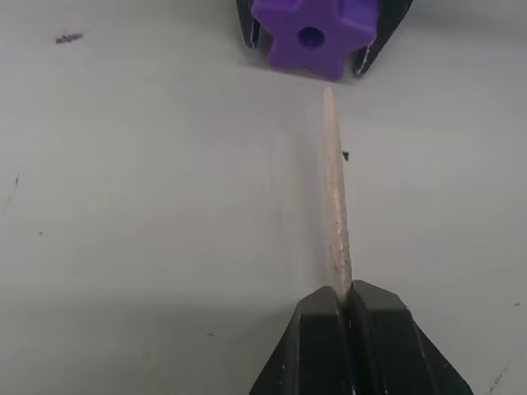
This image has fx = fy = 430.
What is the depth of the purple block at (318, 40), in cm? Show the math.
True size ≈ 2.9 cm
Opposite edges: (274, 40), (373, 40)
Size in the image = 373 - 274 = 99 px
Depth = focal length × true size / size in the image = 430 × 2.9 / 99 = 12.6 cm
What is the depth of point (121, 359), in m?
0.101
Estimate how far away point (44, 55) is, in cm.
12.6
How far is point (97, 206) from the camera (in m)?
0.113
